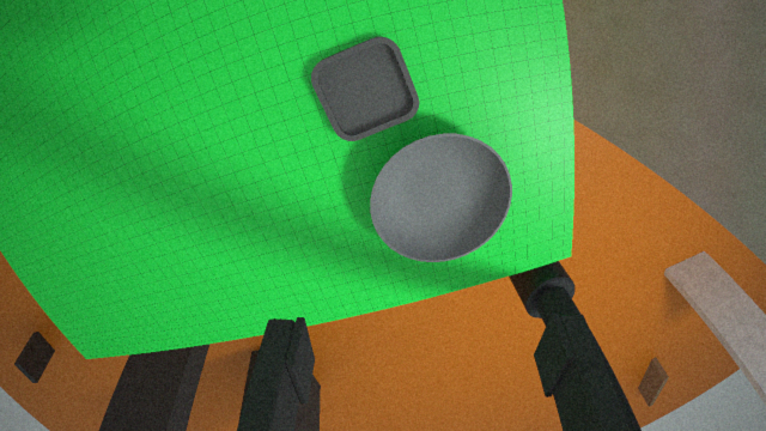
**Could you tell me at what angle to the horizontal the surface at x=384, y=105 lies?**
about 0 degrees

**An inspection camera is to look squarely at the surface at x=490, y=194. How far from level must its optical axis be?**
about 50 degrees

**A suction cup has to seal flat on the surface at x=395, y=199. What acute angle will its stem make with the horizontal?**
about 62 degrees

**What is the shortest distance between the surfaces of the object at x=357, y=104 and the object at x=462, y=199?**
about 0.025 meters

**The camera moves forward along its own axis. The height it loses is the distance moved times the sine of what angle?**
about 59 degrees

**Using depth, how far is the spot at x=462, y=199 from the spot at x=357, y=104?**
about 0.175 meters

